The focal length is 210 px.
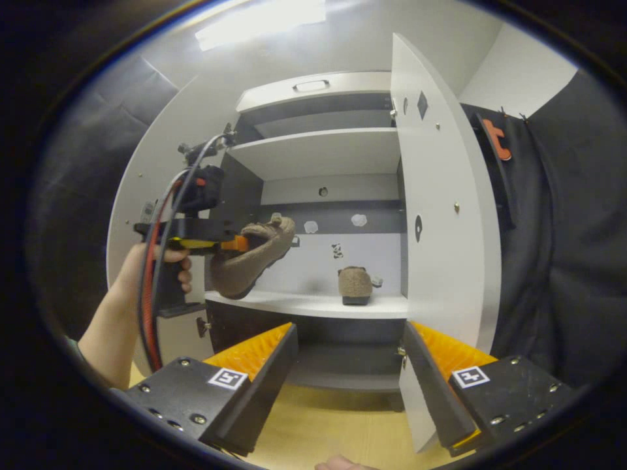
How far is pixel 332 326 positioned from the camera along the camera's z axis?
0.58m

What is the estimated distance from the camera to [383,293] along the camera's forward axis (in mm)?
572

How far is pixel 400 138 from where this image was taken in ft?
1.24

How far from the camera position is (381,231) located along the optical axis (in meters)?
0.62

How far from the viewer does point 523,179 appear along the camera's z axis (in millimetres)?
524

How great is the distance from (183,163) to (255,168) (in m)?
0.32

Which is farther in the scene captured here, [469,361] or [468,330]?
[468,330]

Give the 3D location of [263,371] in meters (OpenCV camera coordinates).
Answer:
(-0.028, 0.075, 0.080)

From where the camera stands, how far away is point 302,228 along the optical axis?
2.301ft

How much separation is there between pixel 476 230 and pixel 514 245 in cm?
79.7

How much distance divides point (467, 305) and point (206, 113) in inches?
25.04

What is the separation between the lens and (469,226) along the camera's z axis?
116mm

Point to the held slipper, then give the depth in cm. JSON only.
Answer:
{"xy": [255, 254], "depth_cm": 31.5}

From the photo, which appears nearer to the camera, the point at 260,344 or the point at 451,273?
the point at 260,344

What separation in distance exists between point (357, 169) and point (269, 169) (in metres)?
0.30

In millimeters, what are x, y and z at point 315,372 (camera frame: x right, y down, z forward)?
(-13, 354, 383)

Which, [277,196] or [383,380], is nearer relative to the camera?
[383,380]

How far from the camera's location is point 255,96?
549 mm

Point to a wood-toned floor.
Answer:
(336, 431)
